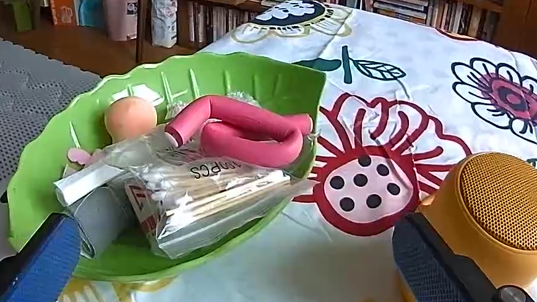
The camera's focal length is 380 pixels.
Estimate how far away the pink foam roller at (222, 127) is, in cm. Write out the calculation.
Real span ≈ 7.7 cm
Edges: (173, 116), (303, 146)
Span in the image = sqrt((303 - 173)^2 + (146 - 116)^2) = 133 px
Depth = focal length * real span / span in the image = 380 * 7.7 / 133 = 22.0 cm
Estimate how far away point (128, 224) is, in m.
0.209
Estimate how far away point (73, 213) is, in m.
0.192
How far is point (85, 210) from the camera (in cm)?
19.5
